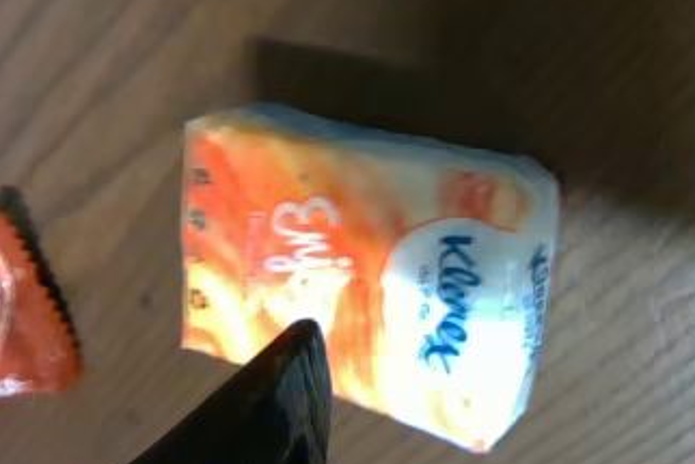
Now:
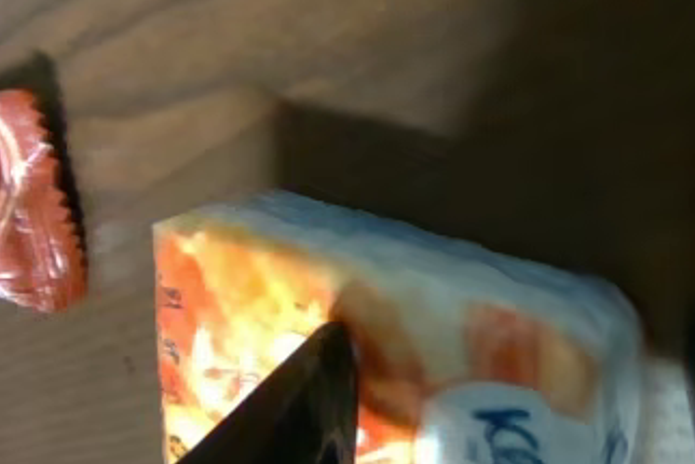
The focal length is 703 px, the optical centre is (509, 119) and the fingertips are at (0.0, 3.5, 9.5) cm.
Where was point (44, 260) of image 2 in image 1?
[41, 348]
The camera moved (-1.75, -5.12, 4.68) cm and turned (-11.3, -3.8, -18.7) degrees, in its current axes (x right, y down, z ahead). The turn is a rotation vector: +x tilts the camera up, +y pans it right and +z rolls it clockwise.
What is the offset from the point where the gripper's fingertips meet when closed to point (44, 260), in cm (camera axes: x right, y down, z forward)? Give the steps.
In image 1: (41, 348)
Lens distortion: small
With the camera's turn undone = (41, 348) rotated by (11.3, 3.8, 18.7) degrees = (91, 56)
Disparity in y = 56 - 260 = -204 px
Pixels from centre = 56 - 119 = -63 px
Depth = (focal length * move down - pixels from centre * move ahead) / disparity = (703 * (-5.12) - (-63) * 4.68) / (-204) = (-3599.36 - (-294.84)) / (-204) = -3304.52 / (-204) = 16.2 cm
Right of the camera ≈ -10.9 cm
Down from the camera ≈ 3.3 cm
From the fingertips = (right, down, depth) - fingertips = (-10.9, 3.3, 16.2) - (0.0, 3.5, 9.5) = (-10.9, -0.2, 6.7) cm
Between the fingers? no
